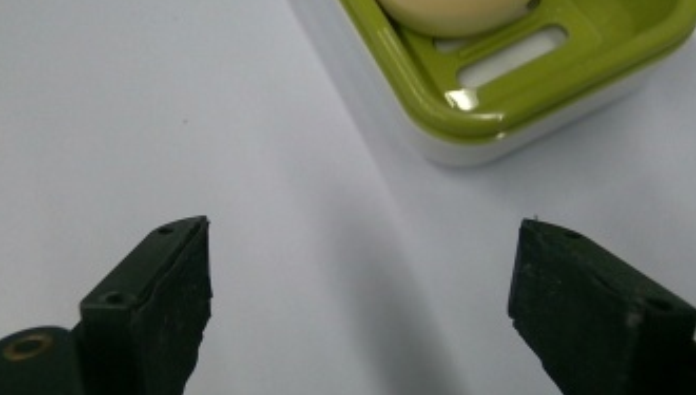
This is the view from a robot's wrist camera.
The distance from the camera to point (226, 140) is 17.9cm.
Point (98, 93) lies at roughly 19.2cm from the camera.
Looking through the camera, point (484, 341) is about 14.9cm away.
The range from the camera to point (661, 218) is 15.5cm.
